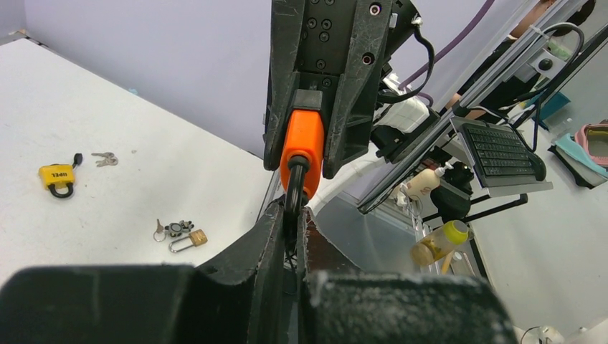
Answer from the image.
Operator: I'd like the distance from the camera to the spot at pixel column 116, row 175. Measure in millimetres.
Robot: 638 millimetres
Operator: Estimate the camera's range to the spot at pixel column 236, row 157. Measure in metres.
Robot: 0.843 metres
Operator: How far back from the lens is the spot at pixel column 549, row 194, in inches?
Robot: 88.4 inches
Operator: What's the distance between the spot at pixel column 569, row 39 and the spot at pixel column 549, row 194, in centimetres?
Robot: 213.3 centimetres
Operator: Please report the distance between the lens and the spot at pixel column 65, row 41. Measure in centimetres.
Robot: 80.1 centimetres
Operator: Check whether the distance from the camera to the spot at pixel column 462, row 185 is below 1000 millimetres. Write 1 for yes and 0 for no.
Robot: 0
